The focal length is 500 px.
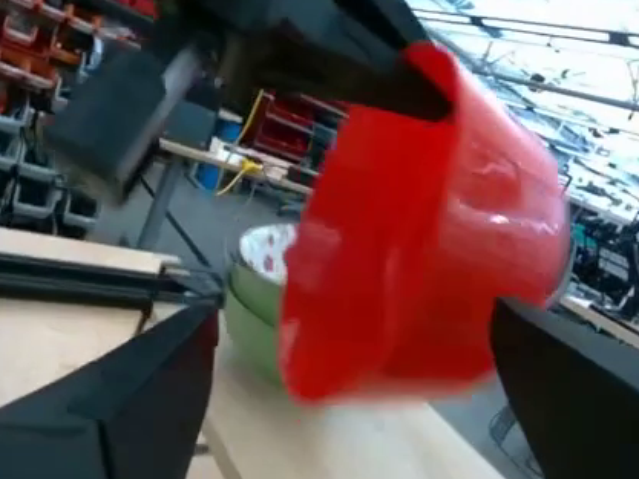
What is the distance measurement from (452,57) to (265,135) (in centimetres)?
364.5

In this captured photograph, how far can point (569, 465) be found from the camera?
3.20 inches

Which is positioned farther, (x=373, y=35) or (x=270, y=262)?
(x=270, y=262)

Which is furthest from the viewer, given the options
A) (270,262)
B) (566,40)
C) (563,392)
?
(566,40)

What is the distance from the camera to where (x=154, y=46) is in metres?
0.136

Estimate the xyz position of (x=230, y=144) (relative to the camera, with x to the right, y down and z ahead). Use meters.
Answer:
(-0.491, -0.523, 2.693)

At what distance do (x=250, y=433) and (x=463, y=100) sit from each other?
0.209m

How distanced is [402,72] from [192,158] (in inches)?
85.68

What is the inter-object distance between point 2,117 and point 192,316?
217.5 cm

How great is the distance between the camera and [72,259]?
0.648m

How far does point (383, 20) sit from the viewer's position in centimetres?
16.9

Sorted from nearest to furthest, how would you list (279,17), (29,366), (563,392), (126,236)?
(563,392) < (279,17) < (29,366) < (126,236)

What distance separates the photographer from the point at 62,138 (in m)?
0.123

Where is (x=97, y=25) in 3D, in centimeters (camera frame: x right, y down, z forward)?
(-86.6, -83.6, 186.7)

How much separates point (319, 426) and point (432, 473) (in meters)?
0.078

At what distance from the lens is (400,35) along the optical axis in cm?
17.0

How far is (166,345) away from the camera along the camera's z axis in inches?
3.13

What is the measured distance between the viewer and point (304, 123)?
3783mm

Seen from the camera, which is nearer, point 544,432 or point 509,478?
point 544,432

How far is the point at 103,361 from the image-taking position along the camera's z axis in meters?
0.073

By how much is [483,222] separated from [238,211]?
3366 millimetres

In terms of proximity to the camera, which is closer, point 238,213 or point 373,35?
point 373,35

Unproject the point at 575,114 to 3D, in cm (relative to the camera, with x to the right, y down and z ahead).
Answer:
(250.9, -123.5, 487.4)
